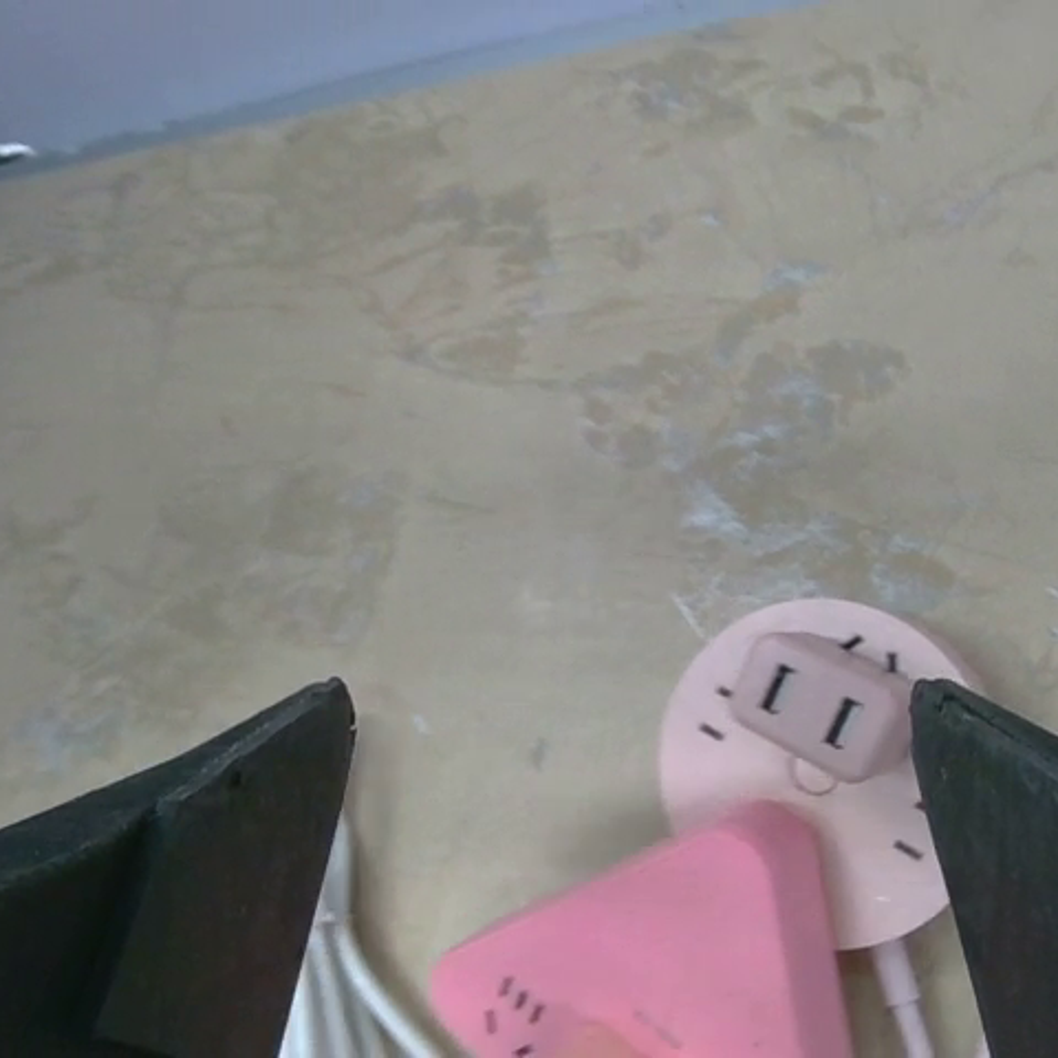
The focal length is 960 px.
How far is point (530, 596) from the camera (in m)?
0.372
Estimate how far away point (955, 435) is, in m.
0.333
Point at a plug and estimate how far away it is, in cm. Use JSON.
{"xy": [816, 699], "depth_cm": 23.5}
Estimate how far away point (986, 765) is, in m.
0.117
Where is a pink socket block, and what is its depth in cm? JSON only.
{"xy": [675, 953], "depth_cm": 25.7}
